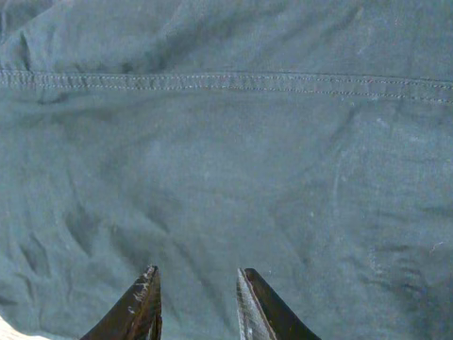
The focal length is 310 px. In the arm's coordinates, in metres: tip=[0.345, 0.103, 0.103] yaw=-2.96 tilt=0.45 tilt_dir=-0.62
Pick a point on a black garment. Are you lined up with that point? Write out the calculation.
Black garment: pixel (199, 137)
Spot straight below the gripper: (258, 208)
Gap right in the picture ≈ -0.038 m
Gap up in the picture ≈ 0.044 m
Picture right, in the arm's axes = (cos(yaw), sin(yaw)) = (cos(-2.96), sin(-2.96)) = (-0.984, -0.181)
Picture up, in the arm's axes = (-sin(yaw), cos(yaw)) = (0.181, -0.984)
Move = gap right * picture right + gap up * picture up = -0.038 * (-0.984, -0.181) + 0.044 * (0.181, -0.984) = (0.045, -0.036) m
Goal = tip + move = (0.345, 0.103) + (0.045, -0.036) = (0.390, 0.067) m
Length of the move = sqrt(0.045^2 + (-0.036)^2) = 0.058 m
Lined up (within 0.02 m)? 0.058 >= 0.02, so no
